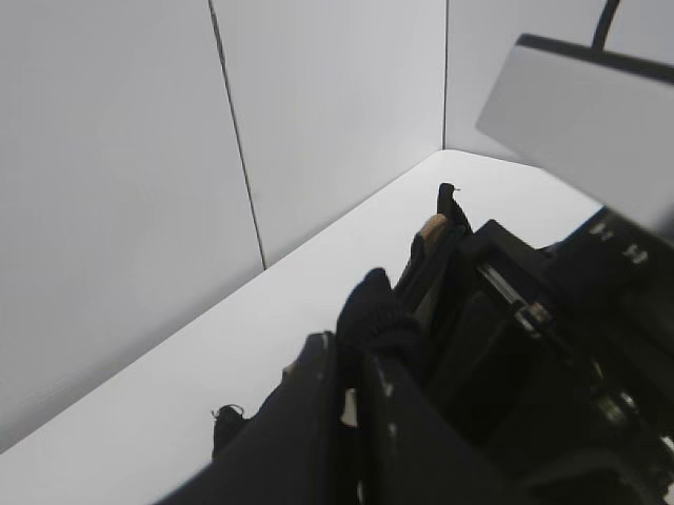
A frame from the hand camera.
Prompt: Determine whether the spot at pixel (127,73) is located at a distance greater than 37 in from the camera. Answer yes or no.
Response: no

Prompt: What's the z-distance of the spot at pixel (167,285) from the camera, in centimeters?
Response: 53.1 cm

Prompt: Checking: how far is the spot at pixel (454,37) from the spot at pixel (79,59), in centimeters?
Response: 58.7 cm

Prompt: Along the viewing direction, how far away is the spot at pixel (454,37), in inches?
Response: 32.1 in

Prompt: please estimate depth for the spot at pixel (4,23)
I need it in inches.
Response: 14.1 in

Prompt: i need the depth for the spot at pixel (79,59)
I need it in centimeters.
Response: 40.3 cm

